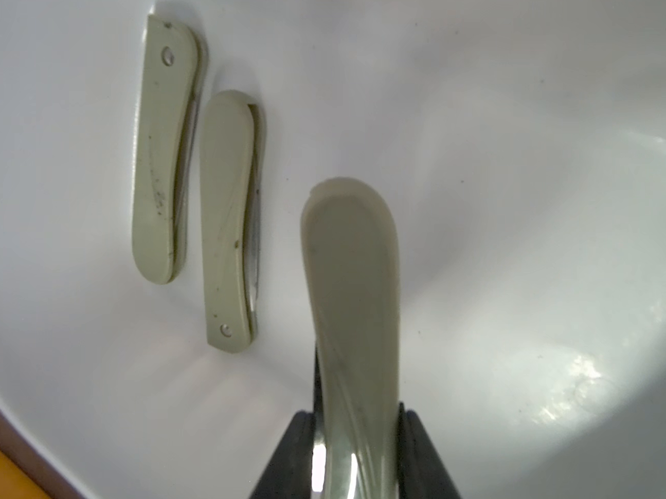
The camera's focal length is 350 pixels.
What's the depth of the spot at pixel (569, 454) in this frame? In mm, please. The depth is 110 mm.
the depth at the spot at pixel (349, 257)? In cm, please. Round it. About 8 cm.
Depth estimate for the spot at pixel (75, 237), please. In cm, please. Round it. Estimated at 14 cm.
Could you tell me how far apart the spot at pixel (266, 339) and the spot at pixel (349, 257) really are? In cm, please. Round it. Somewhere around 9 cm.
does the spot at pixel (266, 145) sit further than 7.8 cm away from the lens yes
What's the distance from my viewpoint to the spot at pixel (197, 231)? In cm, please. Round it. I'd estimate 15 cm.
